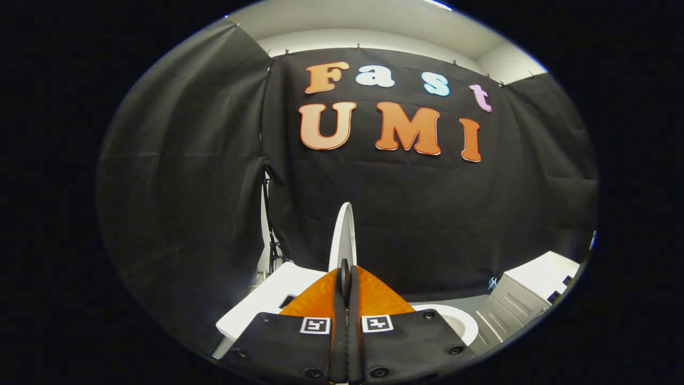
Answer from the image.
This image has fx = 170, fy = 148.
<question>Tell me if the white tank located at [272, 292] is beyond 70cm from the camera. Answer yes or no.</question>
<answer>no</answer>
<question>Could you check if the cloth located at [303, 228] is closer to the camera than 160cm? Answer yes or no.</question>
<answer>yes</answer>
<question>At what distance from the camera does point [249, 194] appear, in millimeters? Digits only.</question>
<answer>978</answer>
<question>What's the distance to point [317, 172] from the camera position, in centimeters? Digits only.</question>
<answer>105.7</answer>
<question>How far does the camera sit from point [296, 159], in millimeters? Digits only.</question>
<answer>1080</answer>
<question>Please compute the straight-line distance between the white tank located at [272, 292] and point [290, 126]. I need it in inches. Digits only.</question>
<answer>43.3</answer>
